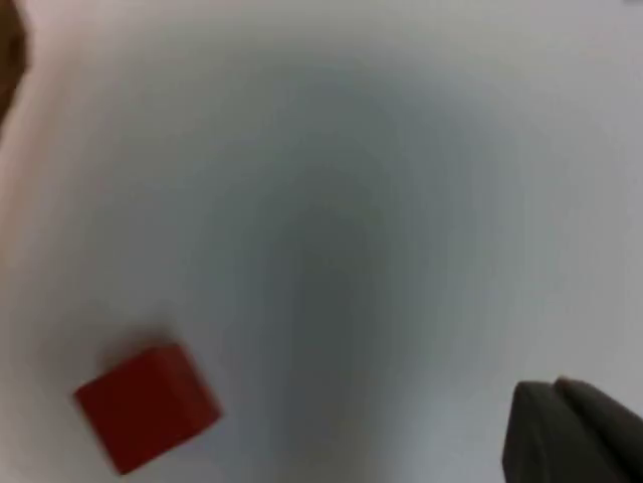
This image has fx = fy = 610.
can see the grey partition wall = no
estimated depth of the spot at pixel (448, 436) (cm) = 35.0
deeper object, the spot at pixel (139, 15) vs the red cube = spot at pixel (139, 15)
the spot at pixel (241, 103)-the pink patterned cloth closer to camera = not in the image
